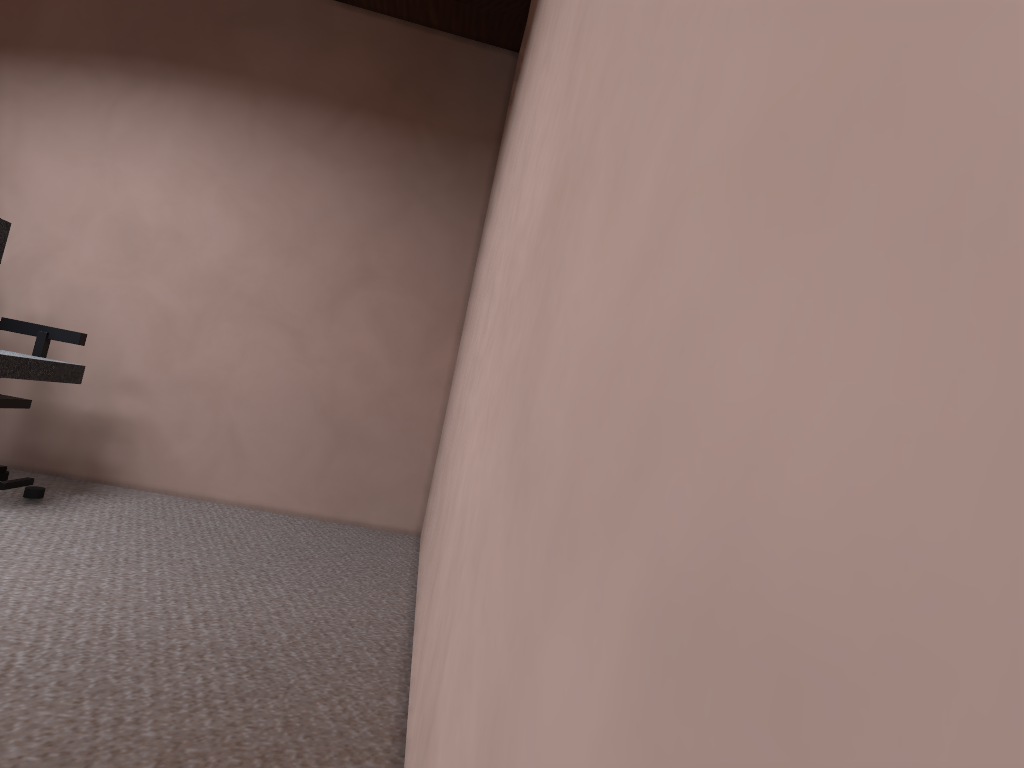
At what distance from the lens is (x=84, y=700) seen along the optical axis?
115.1 cm

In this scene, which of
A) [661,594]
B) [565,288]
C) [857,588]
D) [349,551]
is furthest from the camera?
[349,551]

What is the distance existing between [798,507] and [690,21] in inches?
10.83

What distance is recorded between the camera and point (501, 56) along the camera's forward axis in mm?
3462

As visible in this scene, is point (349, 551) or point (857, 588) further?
point (349, 551)

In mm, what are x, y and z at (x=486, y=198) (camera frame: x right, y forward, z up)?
(-153, 3404, 1110)

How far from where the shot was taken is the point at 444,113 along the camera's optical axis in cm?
339.4

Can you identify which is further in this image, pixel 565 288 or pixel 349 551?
pixel 349 551

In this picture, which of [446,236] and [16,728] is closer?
[16,728]

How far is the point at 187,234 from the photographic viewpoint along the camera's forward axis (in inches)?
124.06

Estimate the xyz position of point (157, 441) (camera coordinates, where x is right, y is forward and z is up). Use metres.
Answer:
(-1.916, 3.076, -0.311)

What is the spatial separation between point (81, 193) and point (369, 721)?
10.643 feet

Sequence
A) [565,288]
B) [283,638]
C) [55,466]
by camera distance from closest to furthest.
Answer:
[565,288] < [283,638] < [55,466]

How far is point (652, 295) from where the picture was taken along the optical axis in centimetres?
27.3

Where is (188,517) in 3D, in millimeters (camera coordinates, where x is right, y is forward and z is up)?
(-1533, 2696, -633)

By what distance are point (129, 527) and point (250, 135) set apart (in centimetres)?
218.6

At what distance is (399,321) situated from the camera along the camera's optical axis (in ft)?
10.806

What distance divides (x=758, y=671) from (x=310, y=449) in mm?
3283

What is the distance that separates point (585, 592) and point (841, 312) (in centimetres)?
19.1

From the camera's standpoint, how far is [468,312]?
9.676ft

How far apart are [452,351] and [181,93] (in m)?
2.082

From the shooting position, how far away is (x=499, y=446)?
70.4 cm

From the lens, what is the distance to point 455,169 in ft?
11.110
